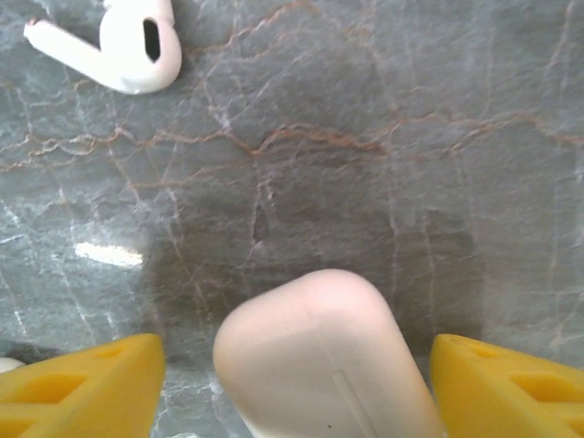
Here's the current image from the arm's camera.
distance camera the pale case at x=324, y=365
Tell me briefly.
Measured from the camera, the pale case at x=324, y=365 is 7.6 cm away.
For this image, determine the depth of the point at x=208, y=318. Tell me briefly.
The z-distance from the camera to the point at x=208, y=318 is 9.7 cm.
What's the depth to the point at x=15, y=179? Tell me briefly.
The depth of the point at x=15, y=179 is 9.0 cm.
What's the straight distance from the point at x=88, y=203 over to the pale case at x=324, y=365? Tell me briefly.
Between the point at x=88, y=203 and the pale case at x=324, y=365, the distance is 7.0 cm.
Estimate the real-world distance between the point at x=208, y=318 and the point at x=15, y=179. Tell me briefly.
The distance from the point at x=208, y=318 to the point at x=15, y=179 is 6.1 cm.
